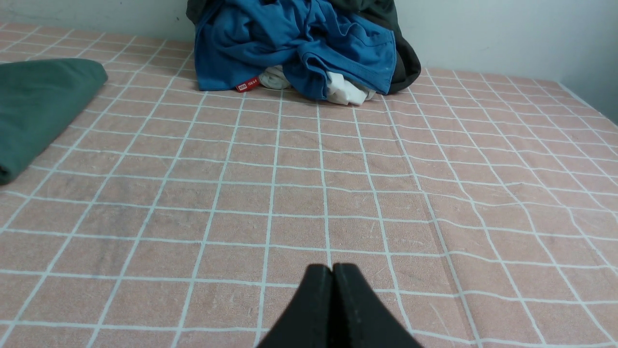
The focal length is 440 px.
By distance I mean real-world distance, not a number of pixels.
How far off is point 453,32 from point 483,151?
0.940 ft

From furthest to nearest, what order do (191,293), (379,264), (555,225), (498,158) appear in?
(498,158) > (555,225) > (379,264) > (191,293)

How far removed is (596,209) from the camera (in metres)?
0.444

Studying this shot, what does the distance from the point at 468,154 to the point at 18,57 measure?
0.599 metres

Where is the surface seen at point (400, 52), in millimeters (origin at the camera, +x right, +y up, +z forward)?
(113, 178, 604)

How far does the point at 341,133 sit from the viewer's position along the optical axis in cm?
52.1

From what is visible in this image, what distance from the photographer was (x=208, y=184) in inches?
15.87

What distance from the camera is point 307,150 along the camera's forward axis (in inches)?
18.82

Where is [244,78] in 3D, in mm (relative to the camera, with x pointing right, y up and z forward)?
(-97, 137, 579)

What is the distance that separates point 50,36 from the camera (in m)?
0.664

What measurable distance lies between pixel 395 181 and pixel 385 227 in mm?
78

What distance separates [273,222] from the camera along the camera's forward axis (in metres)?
0.371

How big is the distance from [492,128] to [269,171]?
1.044 feet

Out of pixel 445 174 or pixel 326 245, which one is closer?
pixel 326 245

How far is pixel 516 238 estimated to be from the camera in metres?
0.393

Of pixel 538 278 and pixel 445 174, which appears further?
pixel 445 174

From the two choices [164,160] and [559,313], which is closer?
[559,313]

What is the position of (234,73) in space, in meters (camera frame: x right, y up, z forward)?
(-0.109, 0.143, 0.575)

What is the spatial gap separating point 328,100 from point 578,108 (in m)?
0.390

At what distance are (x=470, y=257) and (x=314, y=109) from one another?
0.288 meters

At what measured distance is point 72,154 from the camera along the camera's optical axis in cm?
41.9

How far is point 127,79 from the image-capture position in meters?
0.568

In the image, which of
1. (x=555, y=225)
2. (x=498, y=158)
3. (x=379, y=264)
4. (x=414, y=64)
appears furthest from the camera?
(x=414, y=64)
